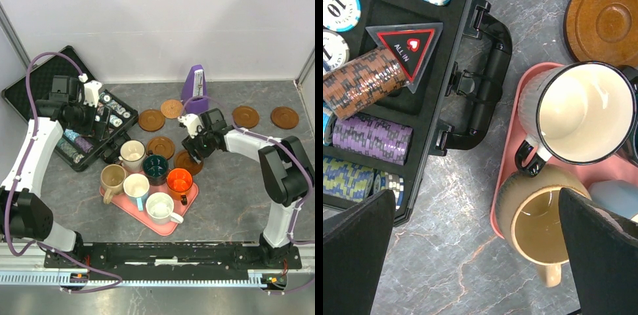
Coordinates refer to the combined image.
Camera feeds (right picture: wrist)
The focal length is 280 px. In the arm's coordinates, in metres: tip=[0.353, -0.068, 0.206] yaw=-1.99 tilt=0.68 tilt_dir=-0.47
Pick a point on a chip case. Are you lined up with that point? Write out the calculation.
Chip case: at (426, 73)
Where the gripper would land, going straight down: (470, 144)
Offset right in the picture ~ -0.043 m
Offset up in the picture ~ 0.074 m
Picture right, in the arm's axes = (cos(yaw), sin(yaw)) = (cos(-1.99), sin(-1.99)) = (-0.407, -0.913)
Picture up, in the arm's axes = (-sin(yaw), cos(yaw)) = (0.913, -0.407)
Move = offset right * picture right + offset up * picture up = -0.043 * (-0.407, -0.913) + 0.074 * (0.913, -0.407) = (0.085, 0.009) m
Goal = tip + move = (0.353, -0.068) + (0.085, 0.009) = (0.438, -0.059) m
Distance to move = sqrt(0.085**2 + 0.009**2) = 0.085 m
Lined up (within 0.02 m)? 0.085 >= 0.02, so no
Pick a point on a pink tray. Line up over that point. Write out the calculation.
Pink tray: at (511, 124)
Where the gripper would land, going straight down: (470, 144)
Offset right in the picture ~ 0.046 m
Offset up in the picture ~ 0.020 m
Picture right, in the arm's axes = (cos(yaw), sin(yaw)) = (cos(-1.99), sin(-1.99)) = (-0.407, -0.913)
Picture up, in the arm's axes = (-sin(yaw), cos(yaw)) = (0.913, -0.407)
Move = offset right * picture right + offset up * picture up = 0.046 * (-0.407, -0.913) + 0.020 * (0.913, -0.407) = (0.000, -0.050) m
Goal = tip + move = (0.353, -0.068) + (0.000, -0.050) = (0.353, -0.118) m
Distance to move = sqrt(0.000**2 + (-0.050)**2) = 0.050 m
Lined up before moving (within 0.02 m)? 0.050 >= 0.02, so no
